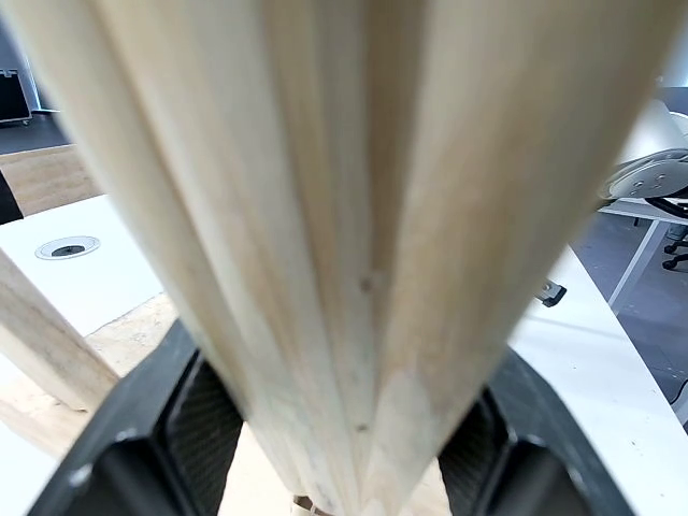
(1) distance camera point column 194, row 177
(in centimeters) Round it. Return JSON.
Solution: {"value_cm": 4}
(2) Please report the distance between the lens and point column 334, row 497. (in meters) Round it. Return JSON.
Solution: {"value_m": 0.08}
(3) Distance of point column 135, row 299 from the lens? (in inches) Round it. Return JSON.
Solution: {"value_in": 12}
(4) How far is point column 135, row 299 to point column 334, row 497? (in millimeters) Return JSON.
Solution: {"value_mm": 283}
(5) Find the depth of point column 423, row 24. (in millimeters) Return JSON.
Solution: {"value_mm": 30}
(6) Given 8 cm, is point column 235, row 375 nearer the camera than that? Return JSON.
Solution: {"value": true}
